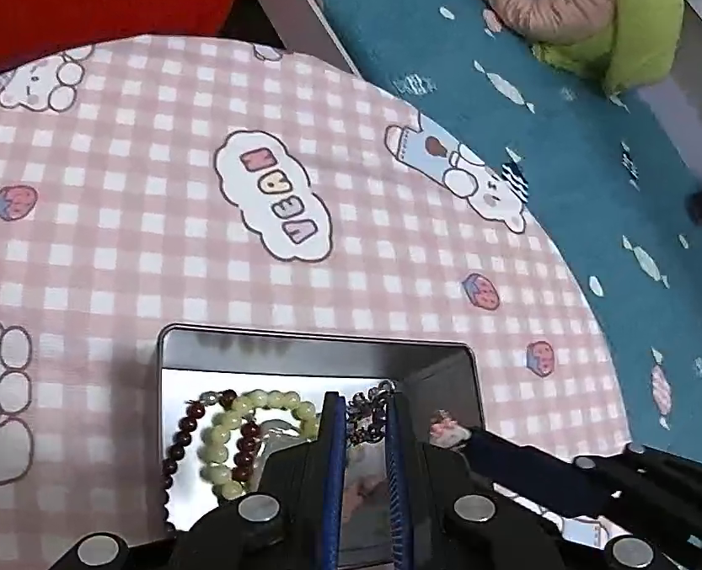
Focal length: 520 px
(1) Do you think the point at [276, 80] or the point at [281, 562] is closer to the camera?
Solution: the point at [281, 562]
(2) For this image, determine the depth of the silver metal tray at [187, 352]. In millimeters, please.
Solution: approximately 208 millimetres
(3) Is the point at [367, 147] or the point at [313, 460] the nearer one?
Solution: the point at [313, 460]
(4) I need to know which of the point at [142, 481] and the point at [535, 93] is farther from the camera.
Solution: the point at [535, 93]
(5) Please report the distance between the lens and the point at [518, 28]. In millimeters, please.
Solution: approximately 1158 millimetres
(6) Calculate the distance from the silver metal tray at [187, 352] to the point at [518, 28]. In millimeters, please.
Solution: approximately 1271 millimetres
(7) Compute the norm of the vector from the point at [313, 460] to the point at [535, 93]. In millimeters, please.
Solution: approximately 1200 millimetres
